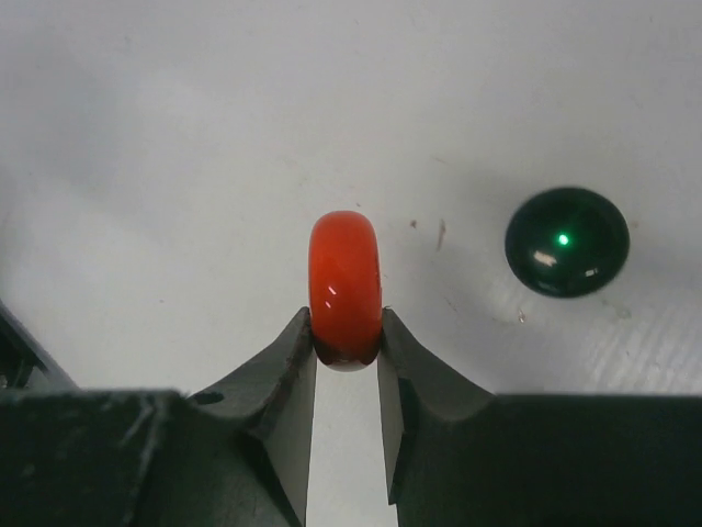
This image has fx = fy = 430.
Operator: Estimate the true distance between the point at x=618, y=192 and the point at x=650, y=40.
[a] 0.048 meters
[b] 0.069 meters
Robot: b
Operator: Would you say the point at x=369, y=82 or the point at x=665, y=47 is farther from the camera?
[a] the point at x=369, y=82
[b] the point at x=665, y=47
Robot: a
Operator: Quick one: depth of the point at x=618, y=192?
[a] 0.188 meters
[b] 0.350 meters
Robot: a
Operator: Can you tell how far the point at x=344, y=471 is from the camera?
[a] 0.235 meters
[b] 0.129 meters
[c] 0.070 meters
Robot: a
Operator: Please report the distance between the lens and the point at x=670, y=118.
[a] 0.182 meters
[b] 0.126 meters
[c] 0.377 meters
[d] 0.262 meters
Robot: a
Operator: Please give distance of the point at x=514, y=53 from the point at x=369, y=82.
[a] 0.143 meters
[b] 0.080 meters
Robot: b
Operator: How far does the point at x=514, y=53 lie from the point of view of this shot?
[a] 0.213 meters
[b] 0.359 meters
Robot: a
